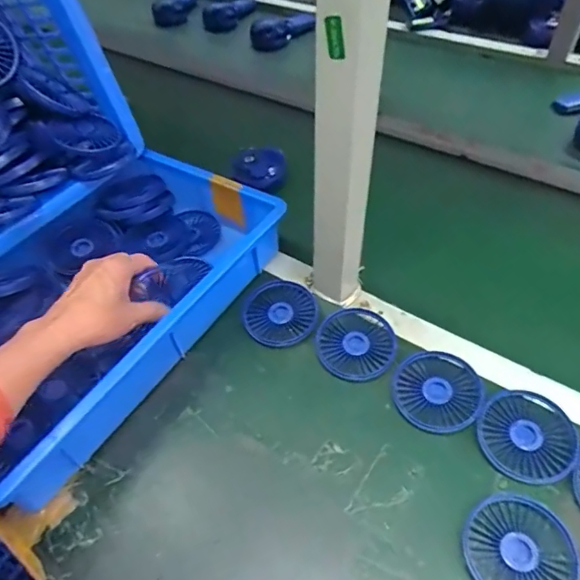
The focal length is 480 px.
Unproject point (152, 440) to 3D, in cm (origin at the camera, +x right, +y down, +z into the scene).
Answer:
(-14.3, 15.6, 49.2)

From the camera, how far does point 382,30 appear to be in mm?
373

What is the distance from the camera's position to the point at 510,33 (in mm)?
1093

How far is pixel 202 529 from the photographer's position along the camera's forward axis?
0.438 meters

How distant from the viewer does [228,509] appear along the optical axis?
1.469ft

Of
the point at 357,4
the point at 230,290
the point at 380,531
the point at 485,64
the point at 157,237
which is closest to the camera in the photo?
the point at 357,4

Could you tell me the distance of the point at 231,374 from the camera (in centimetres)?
53.5

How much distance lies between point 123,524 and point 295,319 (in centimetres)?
27.4

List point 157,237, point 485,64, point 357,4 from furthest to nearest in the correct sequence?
point 485,64
point 157,237
point 357,4

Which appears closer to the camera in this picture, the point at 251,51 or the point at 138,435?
the point at 138,435

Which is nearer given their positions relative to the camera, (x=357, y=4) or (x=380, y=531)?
(x=357, y=4)

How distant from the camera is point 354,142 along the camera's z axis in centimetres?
44.3

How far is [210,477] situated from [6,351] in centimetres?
21.8

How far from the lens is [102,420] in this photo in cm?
46.5

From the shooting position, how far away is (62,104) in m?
0.614

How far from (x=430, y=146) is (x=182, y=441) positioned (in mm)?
616

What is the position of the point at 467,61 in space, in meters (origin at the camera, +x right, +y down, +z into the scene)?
(0.389, -0.499, 1.067)

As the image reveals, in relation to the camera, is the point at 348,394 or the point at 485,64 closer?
the point at 348,394

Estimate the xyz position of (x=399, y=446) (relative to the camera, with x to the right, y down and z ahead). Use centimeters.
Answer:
(10.8, 15.5, 47.2)

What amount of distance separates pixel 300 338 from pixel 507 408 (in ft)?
0.737

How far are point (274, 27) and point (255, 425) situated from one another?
3.041 ft

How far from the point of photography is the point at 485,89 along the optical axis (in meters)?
1.098

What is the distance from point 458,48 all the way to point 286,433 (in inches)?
37.47
